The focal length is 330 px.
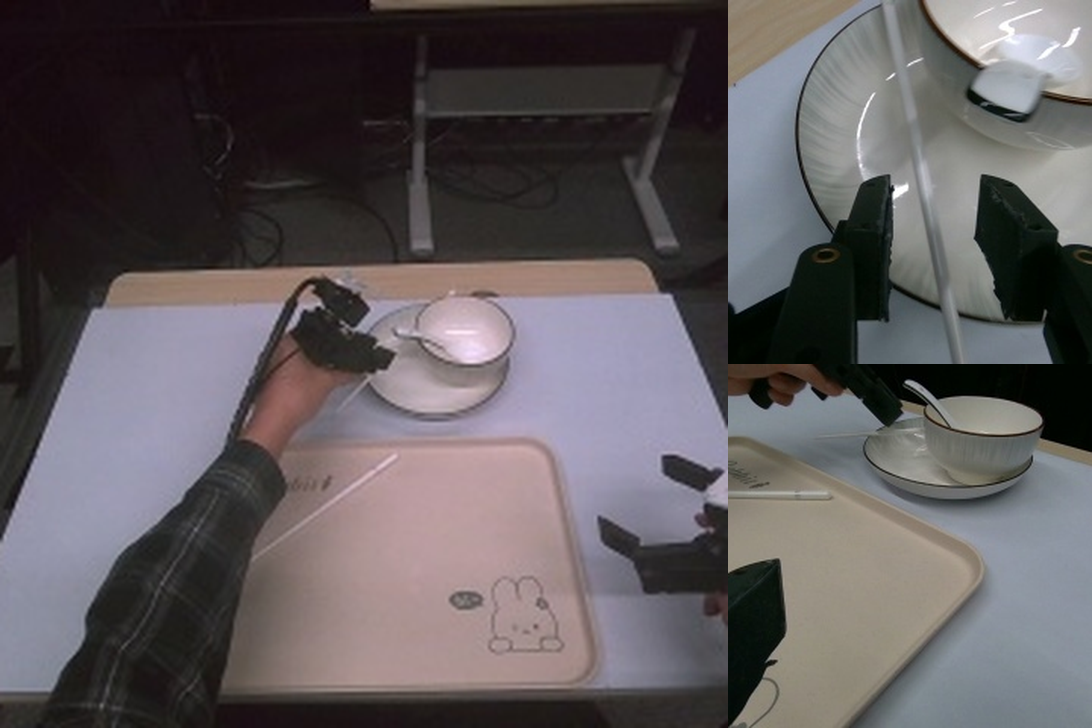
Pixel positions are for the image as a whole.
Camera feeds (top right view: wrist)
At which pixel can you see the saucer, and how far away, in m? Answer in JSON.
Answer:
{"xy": [836, 128], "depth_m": 0.166}

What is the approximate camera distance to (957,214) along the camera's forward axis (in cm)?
16.0

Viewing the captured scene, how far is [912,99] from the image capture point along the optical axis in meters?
0.187

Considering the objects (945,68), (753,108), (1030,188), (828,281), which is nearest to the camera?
(828,281)

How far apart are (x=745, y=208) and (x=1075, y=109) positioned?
0.153 meters

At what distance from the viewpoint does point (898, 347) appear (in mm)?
142

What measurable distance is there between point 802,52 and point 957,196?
0.134 m

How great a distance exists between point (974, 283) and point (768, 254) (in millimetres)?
97

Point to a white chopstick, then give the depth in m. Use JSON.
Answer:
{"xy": [915, 161], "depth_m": 0.172}

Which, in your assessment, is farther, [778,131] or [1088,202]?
[778,131]

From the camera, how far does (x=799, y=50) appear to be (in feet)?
0.679

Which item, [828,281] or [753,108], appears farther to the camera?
[753,108]

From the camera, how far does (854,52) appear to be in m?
0.177

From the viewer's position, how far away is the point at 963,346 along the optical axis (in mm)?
143

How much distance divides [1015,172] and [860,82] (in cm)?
9.6

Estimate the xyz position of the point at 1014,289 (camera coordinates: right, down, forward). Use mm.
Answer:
(24, 25, 77)

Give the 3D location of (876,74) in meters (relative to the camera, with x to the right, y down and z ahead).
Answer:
(-0.019, -0.060, 0.186)

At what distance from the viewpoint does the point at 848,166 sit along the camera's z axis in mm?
164

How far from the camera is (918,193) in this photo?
16.6 cm
